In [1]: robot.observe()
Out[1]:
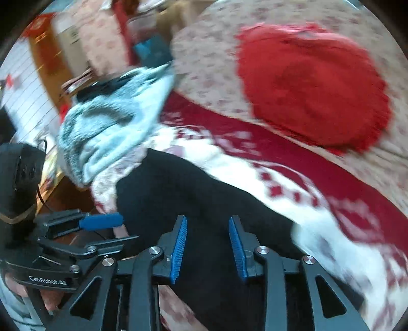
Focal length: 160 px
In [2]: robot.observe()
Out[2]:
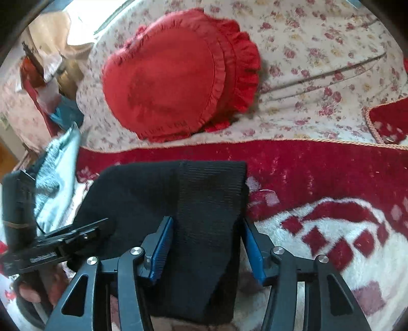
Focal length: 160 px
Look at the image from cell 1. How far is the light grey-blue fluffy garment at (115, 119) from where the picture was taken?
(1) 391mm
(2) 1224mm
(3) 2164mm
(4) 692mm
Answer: 1
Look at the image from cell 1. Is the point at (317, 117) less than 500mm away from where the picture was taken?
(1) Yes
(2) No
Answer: 1
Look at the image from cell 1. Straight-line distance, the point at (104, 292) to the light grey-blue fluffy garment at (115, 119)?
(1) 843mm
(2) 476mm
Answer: 2
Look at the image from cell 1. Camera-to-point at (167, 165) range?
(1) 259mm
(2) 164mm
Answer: 1
